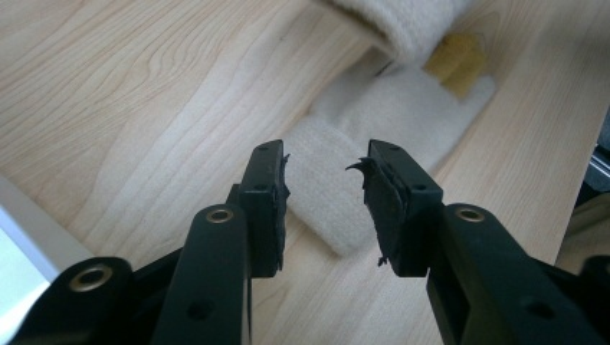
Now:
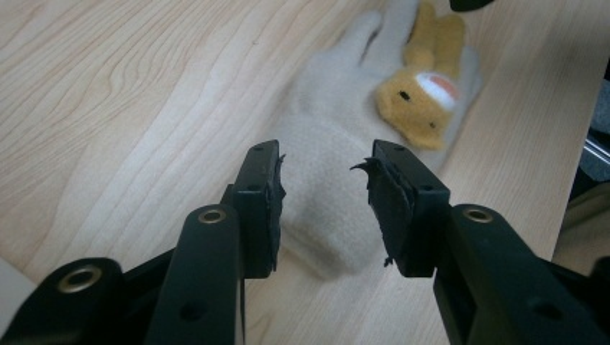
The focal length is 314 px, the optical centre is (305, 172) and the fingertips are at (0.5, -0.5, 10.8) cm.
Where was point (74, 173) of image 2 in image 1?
[113, 146]
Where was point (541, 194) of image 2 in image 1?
[549, 195]
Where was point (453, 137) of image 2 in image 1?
[461, 137]
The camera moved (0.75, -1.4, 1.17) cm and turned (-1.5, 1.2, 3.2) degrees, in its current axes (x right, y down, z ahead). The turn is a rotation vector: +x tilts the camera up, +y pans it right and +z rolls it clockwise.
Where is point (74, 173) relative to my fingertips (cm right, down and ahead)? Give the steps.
Match in image 1: (113, 146)
Lens distortion: small
Without the rotation = (113, 146) rotated by (1.5, -1.2, -3.2) degrees = (102, 148)
Parallax in x = 102 - 74 = 28 px
Pixels from centre = 102 - 305 = -203 px
Depth = (focal length * move right - pixels from centre * move ahead) / parallax = (314 * 0.75 - (-203) * 1.17) / 28 = (235.5 - (-237.51)) / 28 = 473.01 / 28 = 16.9 cm
Right of the camera ~ -12.6 cm
Down from the camera ~ 0.0 cm
Offset = (right, down, depth) - fingertips = (-12.6, 0.0, 16.9) - (0.5, -0.5, 10.8) = (-13.1, 0.5, 6.1) cm
Between the fingers? no
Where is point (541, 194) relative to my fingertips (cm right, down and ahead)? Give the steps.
Match in image 1: (549, 195)
Lens distortion: small
Without the rotation = (549, 195) rotated by (1.5, -1.2, -3.2) degrees = (539, 173)
Parallax in y = 173 - 194 = -21 px
Pixels from centre = 173 - 172 = 1 px
Depth = (focal length * move down - pixels from centre * move ahead) / parallax = (314 * (-1.4) - 1 * 1.17) / (-21) = (-439.6 - 1.17) / (-21) = -440.77 / (-21) = 21.0 cm
Right of the camera ~ 16.0 cm
Down from the camera ~ 1.5 cm
Offset = (right, down, depth) - fingertips = (16.0, 1.5, 21.0) - (0.5, -0.5, 10.8) = (15.5, 2.0, 10.2) cm
Between the fingers? no
